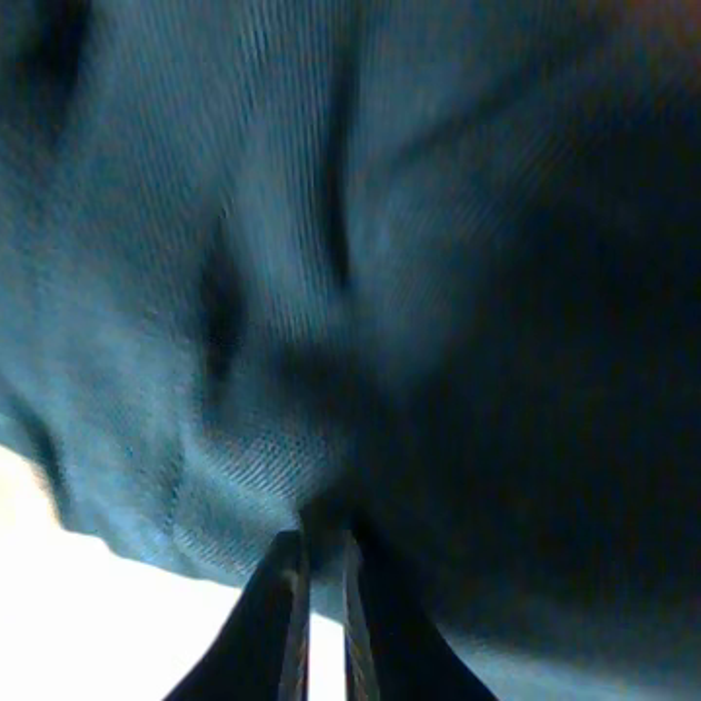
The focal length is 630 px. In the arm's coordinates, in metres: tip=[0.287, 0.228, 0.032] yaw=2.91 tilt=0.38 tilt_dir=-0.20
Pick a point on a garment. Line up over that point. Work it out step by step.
Garment: pixel (337, 259)
Where the gripper would land: (361, 504)
Gap right in the image ≈ -0.006 m
Gap up in the image ≈ 0.043 m
Image right, in the arm's axes = (cos(yaw), sin(yaw)) = (cos(2.91), sin(2.91)) = (-0.973, 0.230)
Image up, in the arm's axes = (-sin(yaw), cos(yaw)) = (-0.230, -0.973)
Move = gap right · image right + gap up · image up = -0.006 · (-0.973, 0.230) + 0.043 · (-0.230, -0.973) = (-0.004, -0.043) m
Goal = tip + move = (0.287, 0.228) + (-0.004, -0.043) = (0.283, 0.185) m
Distance to move = √((-0.004)² + (-0.043)²) = 0.043 m
Lined up already (within 0.02 m)? 0.043 ≥ 0.02, so no
